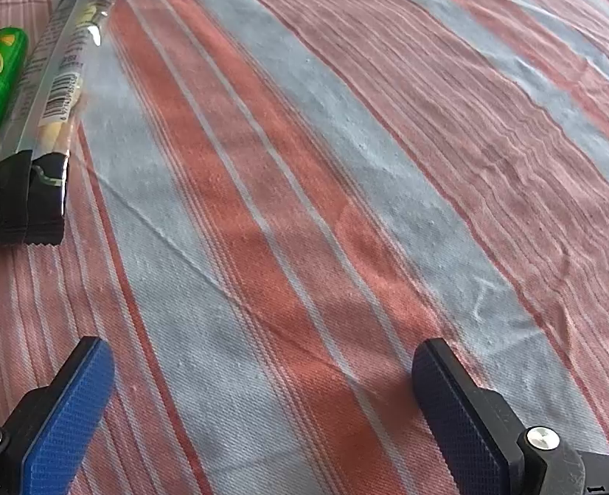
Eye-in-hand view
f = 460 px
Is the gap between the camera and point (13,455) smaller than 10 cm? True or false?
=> true
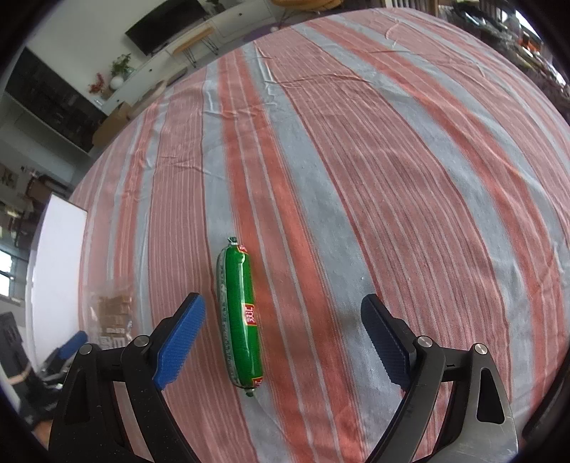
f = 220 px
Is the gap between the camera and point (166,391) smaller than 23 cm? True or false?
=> true
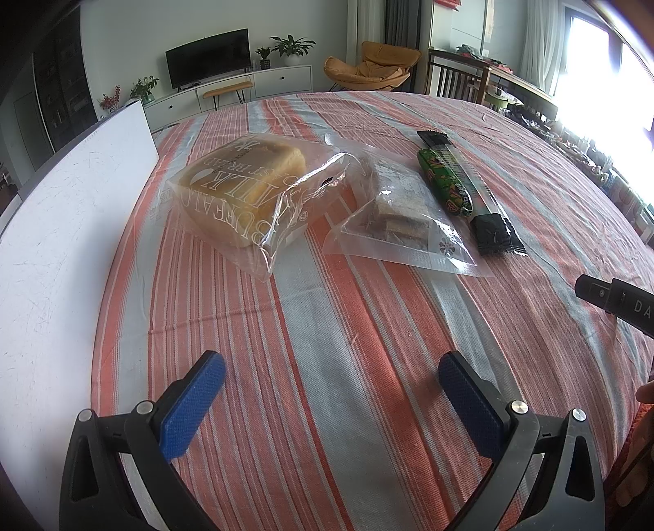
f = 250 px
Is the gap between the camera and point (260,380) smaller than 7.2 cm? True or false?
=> false
